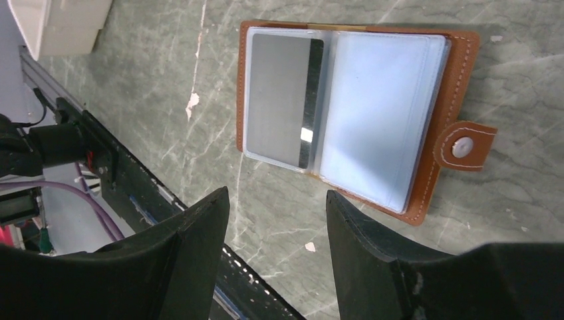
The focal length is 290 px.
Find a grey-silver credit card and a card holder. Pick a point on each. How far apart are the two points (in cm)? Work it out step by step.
Grey-silver credit card: pixel (286, 57), depth ~ 18.9 cm
Card holder: pixel (376, 149), depth ~ 16.7 cm
Difference across the image ~ 8.0 cm
Depth difference = 18.9 - 16.7 = 2.2 cm
Total distance = sqrt(difference across the image**2 + depth difference**2) = sqrt(8.0**2 + 2.2**2) = 8.3 cm
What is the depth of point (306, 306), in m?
0.256
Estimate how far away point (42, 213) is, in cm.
79.6
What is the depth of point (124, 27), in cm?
32.9
